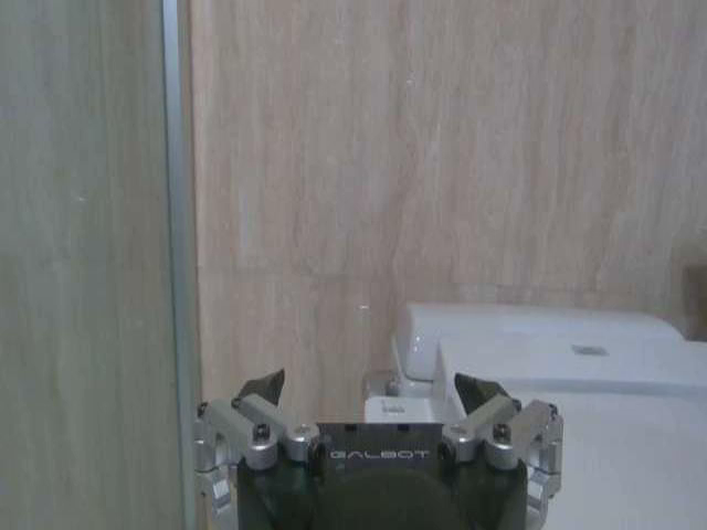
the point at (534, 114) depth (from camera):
0.622 meters
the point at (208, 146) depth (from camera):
0.595 meters
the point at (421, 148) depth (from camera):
0.618 meters
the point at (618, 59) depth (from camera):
0.617 meters
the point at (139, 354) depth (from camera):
0.646 meters
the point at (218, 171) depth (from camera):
0.601 meters
